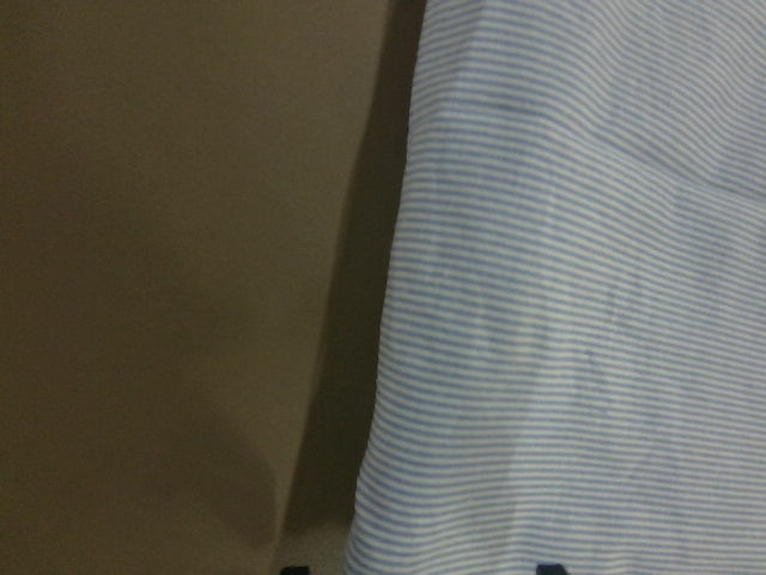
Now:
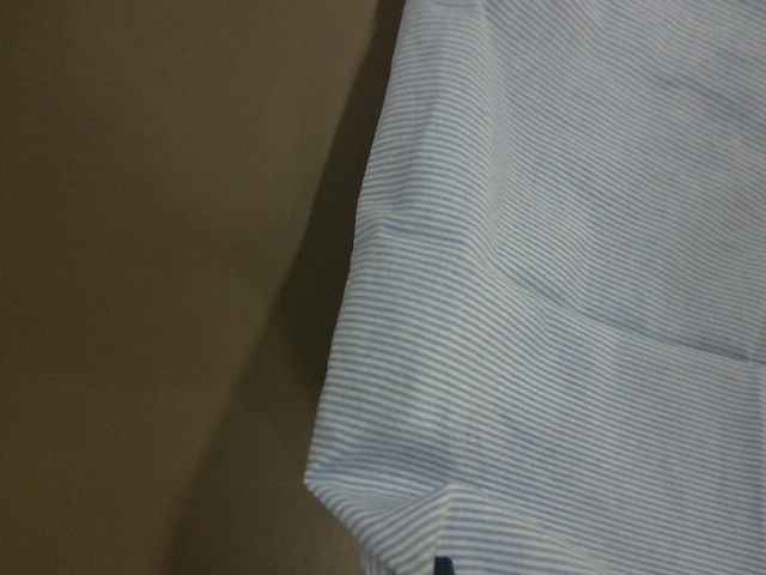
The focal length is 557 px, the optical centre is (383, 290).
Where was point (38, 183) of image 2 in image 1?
out of view
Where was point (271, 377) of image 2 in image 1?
[282, 323]
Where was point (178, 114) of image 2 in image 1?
out of view
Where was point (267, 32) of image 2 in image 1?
out of view
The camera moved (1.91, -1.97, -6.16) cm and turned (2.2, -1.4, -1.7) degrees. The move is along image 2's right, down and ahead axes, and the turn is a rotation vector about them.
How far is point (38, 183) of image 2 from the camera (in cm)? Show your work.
Same point in image 1: out of view, so can't triangulate
Depth by eye ≈ 19.5 cm
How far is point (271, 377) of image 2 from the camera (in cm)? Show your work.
Same point in image 1: (282, 323)
Lens distortion: small
Without the rotation = (282, 323) rotated by (-2.2, 1.4, 1.7) degrees = (294, 342)
Parallax in y = 342 − 377 = -35 px
Pixels from centre = 342 − 290 = 52 px
Depth = (focal length × move down − pixels from centre × move ahead) / parallax = (557 × (-1.97) − 52 × (-6.16)) / (-35) = (-1097.29 − (-320.32)) / (-35) = -776.97 / (-35) = 22.2 cm
